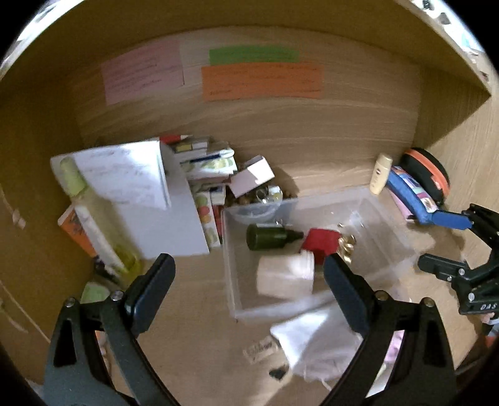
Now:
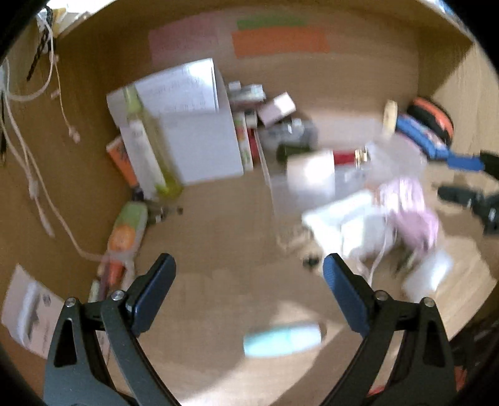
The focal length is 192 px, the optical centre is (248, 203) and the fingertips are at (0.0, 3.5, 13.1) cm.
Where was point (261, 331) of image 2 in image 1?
out of view
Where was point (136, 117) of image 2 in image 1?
[80, 201]
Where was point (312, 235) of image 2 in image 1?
[280, 348]
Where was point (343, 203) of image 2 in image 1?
[317, 314]
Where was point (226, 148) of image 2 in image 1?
[187, 228]
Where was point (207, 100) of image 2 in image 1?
[155, 192]
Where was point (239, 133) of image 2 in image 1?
[202, 212]
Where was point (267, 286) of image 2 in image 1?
[235, 393]
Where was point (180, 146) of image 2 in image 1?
[135, 223]
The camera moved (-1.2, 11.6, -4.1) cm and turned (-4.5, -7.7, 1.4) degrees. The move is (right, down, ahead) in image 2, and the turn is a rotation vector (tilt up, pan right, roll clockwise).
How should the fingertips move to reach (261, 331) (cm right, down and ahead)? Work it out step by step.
Same point in image 1: out of view, so can't triangulate
Estimated depth ≈ 15.9 cm
Right of the camera ≈ 1.3 cm
Down from the camera ≈ 12.7 cm
From the fingertips = (right, down, depth) − fingertips = (1.3, 12.7, 15.9) − (0.0, 3.5, 13.1) = (1.3, 9.2, 2.8) cm
Would closing now pinch that exact spot? no
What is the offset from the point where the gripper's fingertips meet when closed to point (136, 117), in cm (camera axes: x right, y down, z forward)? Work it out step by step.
Same point in image 1: (80, 201)
Lens distortion: too large to triangulate
Estimated depth ≈ 23.4 cm
Right of the camera ≈ -17.1 cm
Down from the camera ≈ -12.9 cm
From the fingertips = (right, down, depth) − fingertips = (-17.1, -12.9, 23.4) − (0.0, 3.5, 13.1) = (-17.1, -16.4, 10.3) cm
Would closing now pinch that exact spot? no
